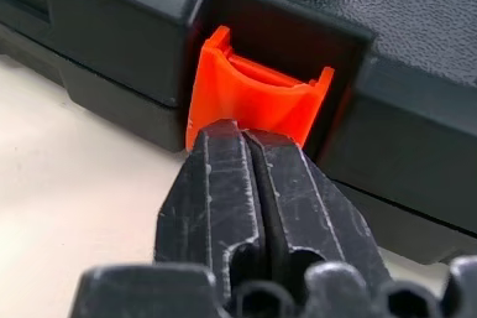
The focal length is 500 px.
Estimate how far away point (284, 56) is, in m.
0.11
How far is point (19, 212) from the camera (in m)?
0.14
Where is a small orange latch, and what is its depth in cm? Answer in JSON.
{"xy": [235, 89], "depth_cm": 10.0}
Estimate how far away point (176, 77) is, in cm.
11.8
